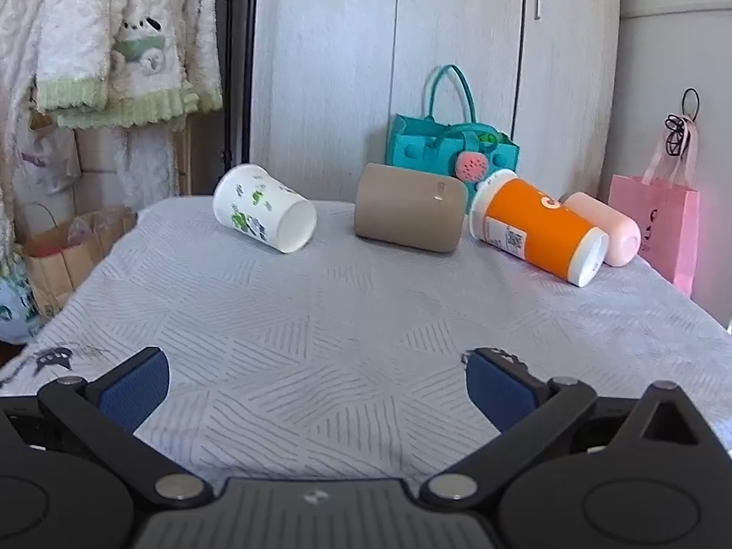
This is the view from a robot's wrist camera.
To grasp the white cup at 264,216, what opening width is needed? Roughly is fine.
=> 59 mm
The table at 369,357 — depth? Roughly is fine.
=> 286 mm
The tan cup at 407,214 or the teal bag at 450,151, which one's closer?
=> the tan cup
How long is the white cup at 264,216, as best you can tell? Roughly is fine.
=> 104 mm
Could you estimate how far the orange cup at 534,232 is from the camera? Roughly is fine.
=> 418 mm
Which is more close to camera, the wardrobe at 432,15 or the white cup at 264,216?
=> the white cup
